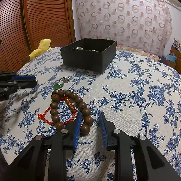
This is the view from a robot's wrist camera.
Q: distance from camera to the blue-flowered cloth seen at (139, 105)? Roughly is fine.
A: 5 inches, roughly.
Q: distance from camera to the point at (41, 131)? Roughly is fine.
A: 4 inches, roughly.
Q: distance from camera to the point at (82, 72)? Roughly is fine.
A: 9 inches, roughly.
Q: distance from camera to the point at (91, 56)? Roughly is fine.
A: 7 inches, roughly.
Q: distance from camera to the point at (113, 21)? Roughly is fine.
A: 57 inches, roughly.
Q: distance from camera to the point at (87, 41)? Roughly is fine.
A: 11 inches, roughly.
